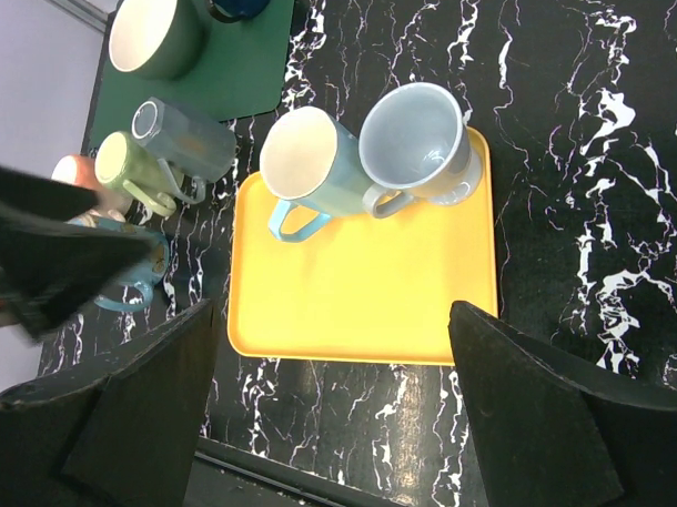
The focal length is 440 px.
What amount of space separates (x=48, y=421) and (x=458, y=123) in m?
0.31

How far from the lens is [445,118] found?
0.35 meters

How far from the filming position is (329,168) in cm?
35.2

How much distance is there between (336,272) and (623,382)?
38.4cm

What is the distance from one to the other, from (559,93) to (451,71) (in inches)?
4.27

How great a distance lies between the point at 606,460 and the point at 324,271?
0.41 meters

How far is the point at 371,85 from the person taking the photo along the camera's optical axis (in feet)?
1.59

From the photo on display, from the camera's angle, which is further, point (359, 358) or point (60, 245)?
point (359, 358)

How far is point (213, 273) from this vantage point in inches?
22.09

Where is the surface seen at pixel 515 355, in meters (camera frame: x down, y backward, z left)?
(0.022, -0.094, -0.038)

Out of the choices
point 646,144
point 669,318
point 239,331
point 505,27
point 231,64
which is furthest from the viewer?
point 231,64

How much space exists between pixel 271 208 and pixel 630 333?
379 millimetres

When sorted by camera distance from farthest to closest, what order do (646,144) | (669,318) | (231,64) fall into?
(231,64), (646,144), (669,318)

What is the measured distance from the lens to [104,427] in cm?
7.6

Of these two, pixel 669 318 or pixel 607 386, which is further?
pixel 669 318

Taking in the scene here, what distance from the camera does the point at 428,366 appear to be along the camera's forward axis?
1.295 feet

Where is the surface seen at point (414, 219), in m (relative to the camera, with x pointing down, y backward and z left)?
(-0.033, -0.424, -0.074)

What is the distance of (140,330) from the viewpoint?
2.030 ft

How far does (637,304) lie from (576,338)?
1.95 inches

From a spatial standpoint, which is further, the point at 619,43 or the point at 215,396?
the point at 215,396

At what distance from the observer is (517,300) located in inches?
14.38

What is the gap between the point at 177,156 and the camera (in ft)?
1.73

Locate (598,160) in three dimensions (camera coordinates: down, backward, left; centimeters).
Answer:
(-7.6, -35.2, -21.2)
